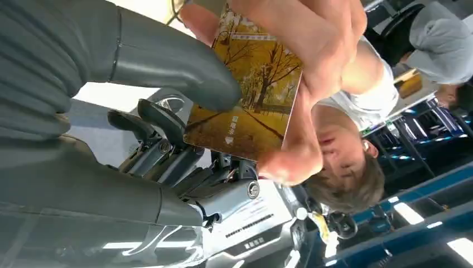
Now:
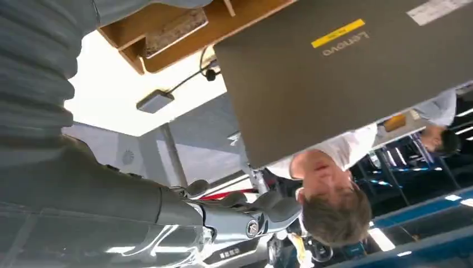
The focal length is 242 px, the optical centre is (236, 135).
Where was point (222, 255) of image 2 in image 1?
[247, 245]
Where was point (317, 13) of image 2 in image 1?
out of view
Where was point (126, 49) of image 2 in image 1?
out of view
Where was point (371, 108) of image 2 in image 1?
out of view
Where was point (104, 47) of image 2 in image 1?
out of view
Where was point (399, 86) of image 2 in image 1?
out of view
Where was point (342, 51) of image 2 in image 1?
out of view
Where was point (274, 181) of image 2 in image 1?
hidden
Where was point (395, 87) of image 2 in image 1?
out of view
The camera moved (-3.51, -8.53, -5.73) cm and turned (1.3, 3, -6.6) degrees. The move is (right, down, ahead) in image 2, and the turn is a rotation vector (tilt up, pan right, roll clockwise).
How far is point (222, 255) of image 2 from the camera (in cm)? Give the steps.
Same point in image 1: (247, 245)
Lens distortion: small
Without the rotation = (247, 245) rotated by (-1.3, -3, 6.6) degrees = (221, 252)
Parallax in y = 252 - 255 = -3 px, too small to triangulate
Estimated depth: about 548.7 cm
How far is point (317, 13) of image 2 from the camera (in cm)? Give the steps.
Same point in image 1: out of view, so can't triangulate
Estimated depth: about 35.9 cm
